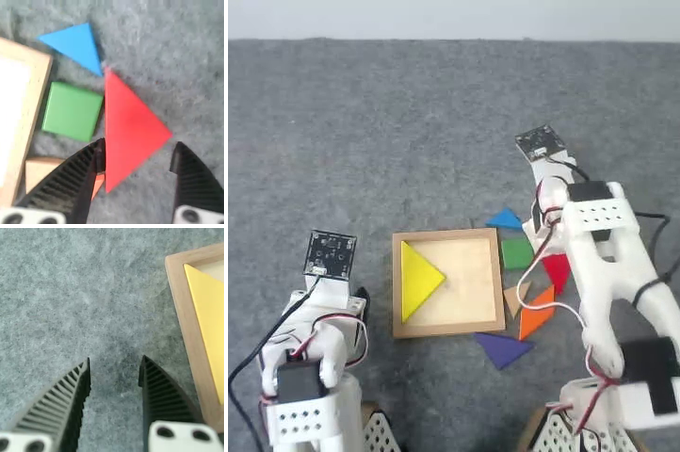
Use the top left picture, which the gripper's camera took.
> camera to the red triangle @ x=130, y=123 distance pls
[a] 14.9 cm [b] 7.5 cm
a
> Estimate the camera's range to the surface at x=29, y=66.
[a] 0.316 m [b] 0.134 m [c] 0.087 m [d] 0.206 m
b
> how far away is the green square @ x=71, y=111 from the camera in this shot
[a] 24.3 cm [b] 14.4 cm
b
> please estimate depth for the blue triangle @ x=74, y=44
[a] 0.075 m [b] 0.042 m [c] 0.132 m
c
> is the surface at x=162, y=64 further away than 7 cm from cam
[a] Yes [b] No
a
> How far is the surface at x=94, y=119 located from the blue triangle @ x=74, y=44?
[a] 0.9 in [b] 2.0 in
b
